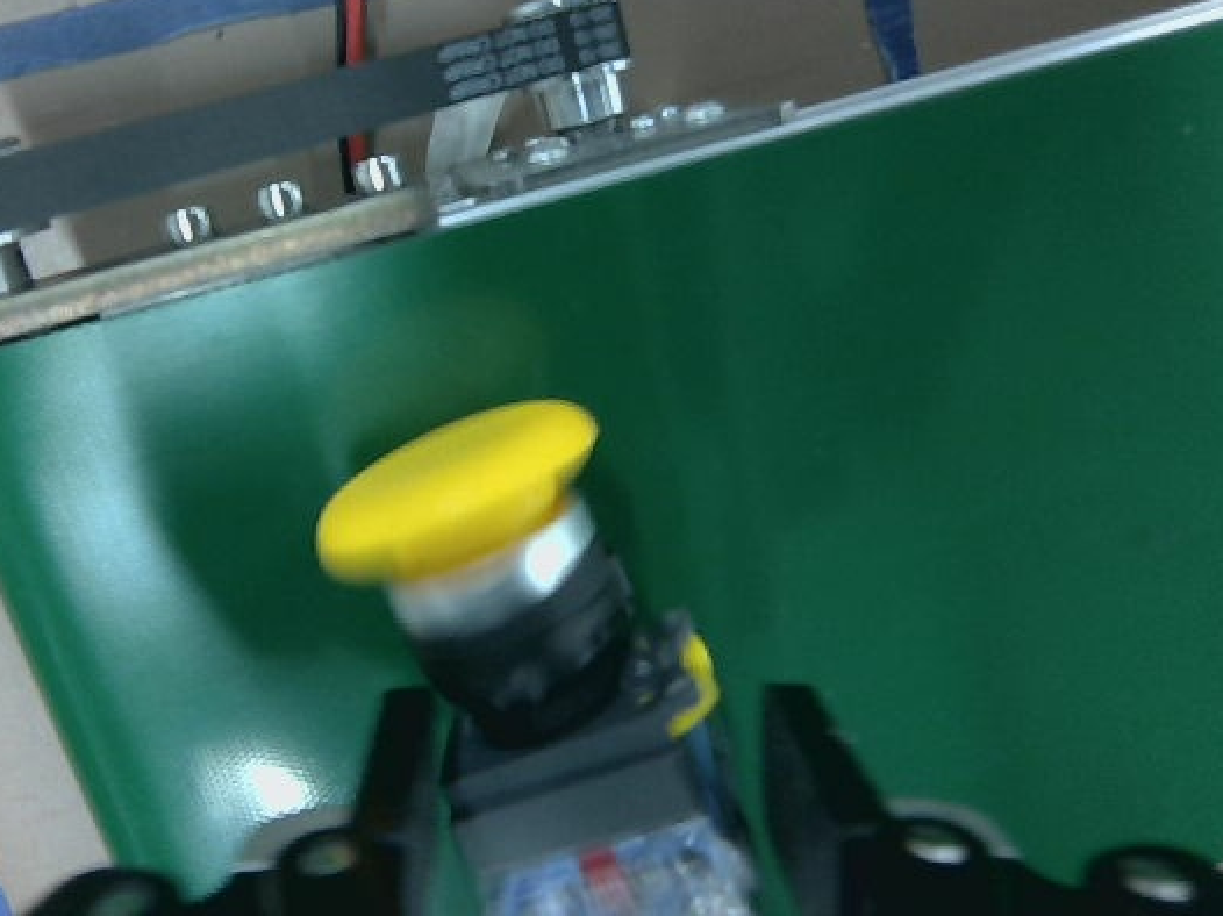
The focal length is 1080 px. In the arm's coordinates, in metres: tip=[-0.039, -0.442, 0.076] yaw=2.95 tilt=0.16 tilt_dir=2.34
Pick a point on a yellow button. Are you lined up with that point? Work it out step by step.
Yellow button: at (470, 487)
Spot straight below the gripper: (594, 749)
Error right in the picture ≈ -0.018 m
Error up in the picture ≈ 0.044 m
Picture right, in the arm's axes = (cos(yaw), sin(yaw)) = (cos(2.95), sin(2.95)) = (-0.982, 0.190)
Picture up, in the arm's axes = (-sin(yaw), cos(yaw)) = (-0.190, -0.982)
Move = error right × picture right + error up × picture up = -0.018 × (-0.982, 0.190) + 0.044 × (-0.190, -0.982) = (0.009, -0.047) m
Goal = tip + move = (-0.039, -0.442) + (0.009, -0.047) = (-0.030, -0.489) m
Distance to move = √(0.009² + (-0.047)²) = 0.048 m
Lined up (within 0.02 m)? 0.048 ≥ 0.02, so no
